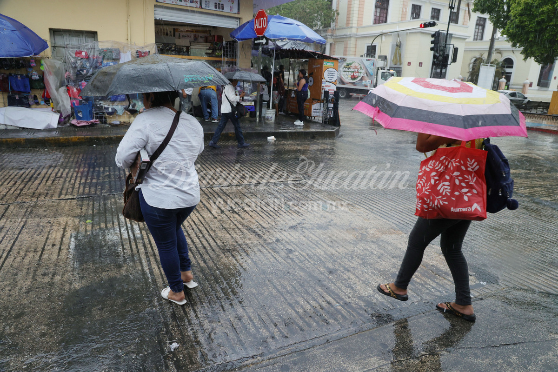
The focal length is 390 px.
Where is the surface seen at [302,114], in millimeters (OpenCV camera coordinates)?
(751, -2330, 12641)

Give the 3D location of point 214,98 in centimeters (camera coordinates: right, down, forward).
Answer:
(-202, -274, 1212)

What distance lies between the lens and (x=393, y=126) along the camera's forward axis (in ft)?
7.61

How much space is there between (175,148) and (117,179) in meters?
4.15

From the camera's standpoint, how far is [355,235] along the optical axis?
4637mm

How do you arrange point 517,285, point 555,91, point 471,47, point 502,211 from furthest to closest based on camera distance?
point 471,47
point 555,91
point 502,211
point 517,285

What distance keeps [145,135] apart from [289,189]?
3.89m

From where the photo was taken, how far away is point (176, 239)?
300cm

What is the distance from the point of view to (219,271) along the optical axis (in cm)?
366

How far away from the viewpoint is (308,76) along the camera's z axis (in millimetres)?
13547

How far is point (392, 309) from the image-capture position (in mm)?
3168

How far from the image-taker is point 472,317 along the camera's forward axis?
3012mm

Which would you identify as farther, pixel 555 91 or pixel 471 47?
pixel 471 47

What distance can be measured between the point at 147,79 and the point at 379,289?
2.44 m

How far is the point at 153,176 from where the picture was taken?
2.75 m

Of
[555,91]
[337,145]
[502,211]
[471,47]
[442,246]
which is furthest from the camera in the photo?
[471,47]

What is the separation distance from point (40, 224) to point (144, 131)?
110 inches

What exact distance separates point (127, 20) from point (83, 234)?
8762 mm

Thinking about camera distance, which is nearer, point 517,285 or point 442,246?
point 442,246

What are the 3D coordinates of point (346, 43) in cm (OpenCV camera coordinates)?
(699, -1482, 4028)

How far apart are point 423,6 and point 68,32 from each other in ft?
128

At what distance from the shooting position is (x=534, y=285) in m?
3.67
